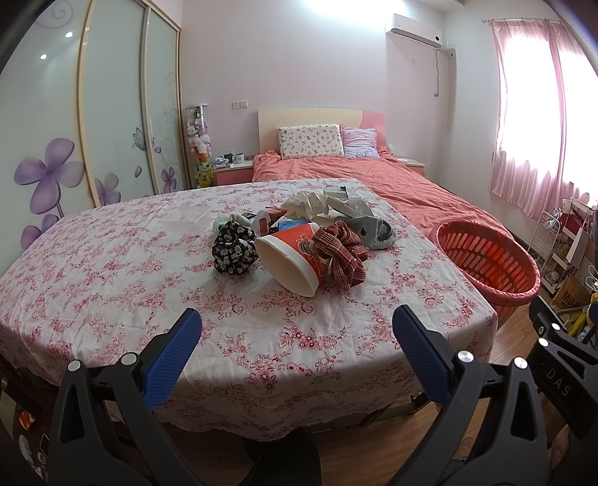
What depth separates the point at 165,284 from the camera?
0.276 metres

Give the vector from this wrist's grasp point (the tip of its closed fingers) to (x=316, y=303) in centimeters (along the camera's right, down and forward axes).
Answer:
(2.1, 3.2, 12.4)

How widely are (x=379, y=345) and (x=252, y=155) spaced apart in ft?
8.608

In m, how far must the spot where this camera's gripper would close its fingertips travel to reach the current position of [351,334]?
0.114

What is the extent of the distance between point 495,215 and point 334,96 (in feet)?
7.857

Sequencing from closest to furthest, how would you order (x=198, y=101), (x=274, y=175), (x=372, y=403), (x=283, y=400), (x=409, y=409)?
(x=283, y=400), (x=372, y=403), (x=409, y=409), (x=274, y=175), (x=198, y=101)

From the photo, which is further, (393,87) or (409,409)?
(393,87)

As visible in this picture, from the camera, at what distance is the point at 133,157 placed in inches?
51.14

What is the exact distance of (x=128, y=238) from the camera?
391 mm

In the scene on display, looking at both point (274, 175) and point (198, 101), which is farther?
point (198, 101)

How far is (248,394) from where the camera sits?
0.179 meters

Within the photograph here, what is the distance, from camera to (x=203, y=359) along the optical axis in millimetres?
185

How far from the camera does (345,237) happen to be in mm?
271

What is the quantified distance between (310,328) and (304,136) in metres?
2.338

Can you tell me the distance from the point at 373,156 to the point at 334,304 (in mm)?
2421

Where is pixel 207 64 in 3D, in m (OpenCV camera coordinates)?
(-1.011, -1.998, 1.844)

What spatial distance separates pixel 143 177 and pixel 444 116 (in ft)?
12.174

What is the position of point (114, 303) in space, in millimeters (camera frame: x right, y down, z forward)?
(-252, 81, 234)

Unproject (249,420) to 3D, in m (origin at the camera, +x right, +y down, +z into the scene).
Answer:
(-0.055, 0.201, 0.202)

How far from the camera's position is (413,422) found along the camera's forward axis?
0.623 meters

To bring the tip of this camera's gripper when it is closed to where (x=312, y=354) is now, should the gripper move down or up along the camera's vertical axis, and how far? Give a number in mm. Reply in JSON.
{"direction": "down", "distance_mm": 68}

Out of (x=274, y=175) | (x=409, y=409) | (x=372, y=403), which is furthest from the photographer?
(x=274, y=175)

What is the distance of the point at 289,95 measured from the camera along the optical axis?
2.194m

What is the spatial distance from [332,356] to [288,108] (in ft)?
8.464

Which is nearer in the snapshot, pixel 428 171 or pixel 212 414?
pixel 212 414

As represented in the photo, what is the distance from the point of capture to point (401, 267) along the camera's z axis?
0.307m

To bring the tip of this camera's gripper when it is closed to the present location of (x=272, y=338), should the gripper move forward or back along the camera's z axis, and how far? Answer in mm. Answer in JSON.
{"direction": "forward", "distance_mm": 81}
